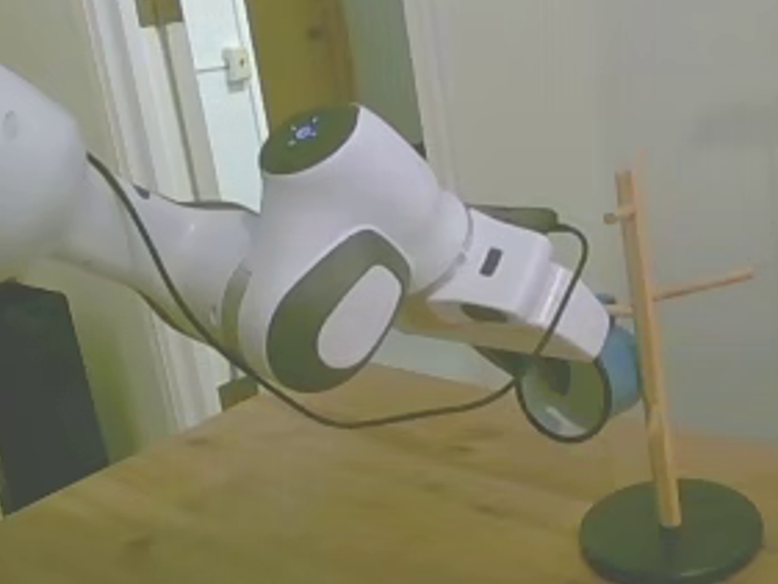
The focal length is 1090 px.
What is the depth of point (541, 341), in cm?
78.8
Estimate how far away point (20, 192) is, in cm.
50.4
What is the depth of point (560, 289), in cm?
75.2
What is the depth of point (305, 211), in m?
0.66
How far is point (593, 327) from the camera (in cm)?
77.3
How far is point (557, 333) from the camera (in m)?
0.75
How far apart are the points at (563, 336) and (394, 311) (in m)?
0.13
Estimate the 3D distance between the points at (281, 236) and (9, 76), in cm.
19.0
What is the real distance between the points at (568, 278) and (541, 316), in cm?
3.6
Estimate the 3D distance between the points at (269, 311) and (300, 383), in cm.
5.1
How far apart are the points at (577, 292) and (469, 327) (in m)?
0.10
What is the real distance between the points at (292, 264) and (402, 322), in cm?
22.6
